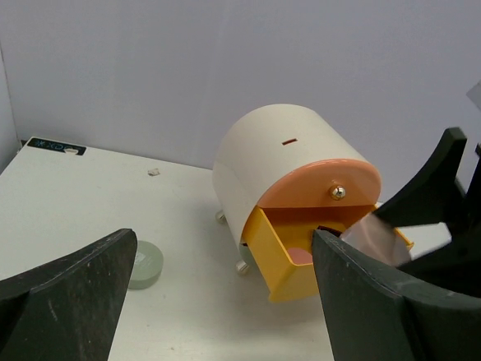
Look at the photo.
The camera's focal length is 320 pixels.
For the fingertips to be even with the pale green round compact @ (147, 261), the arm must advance 6.3 inches.
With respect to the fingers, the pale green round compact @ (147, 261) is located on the left.
